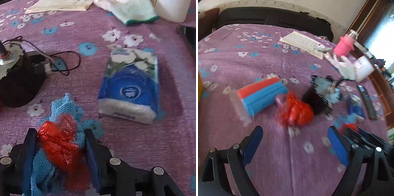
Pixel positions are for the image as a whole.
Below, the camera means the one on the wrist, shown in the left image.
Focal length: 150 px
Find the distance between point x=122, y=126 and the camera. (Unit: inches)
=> 5.4 inches from the camera.
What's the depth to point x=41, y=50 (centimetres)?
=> Close to 20.8 centimetres.
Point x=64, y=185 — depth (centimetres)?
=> Roughly 10.6 centimetres.
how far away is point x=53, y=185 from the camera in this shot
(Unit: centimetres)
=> Estimated at 9.4 centimetres.
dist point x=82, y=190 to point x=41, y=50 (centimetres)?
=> roughly 19.6 centimetres
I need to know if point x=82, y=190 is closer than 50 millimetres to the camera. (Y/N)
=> N
